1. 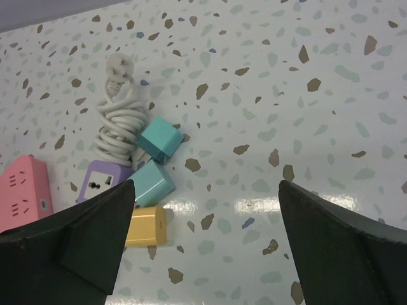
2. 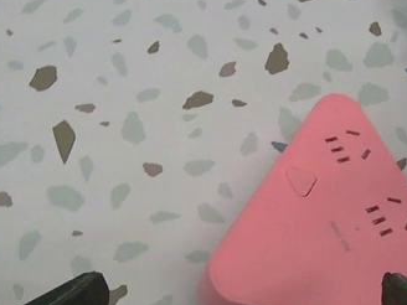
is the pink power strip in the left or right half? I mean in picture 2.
Right
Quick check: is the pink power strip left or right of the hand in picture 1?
Left
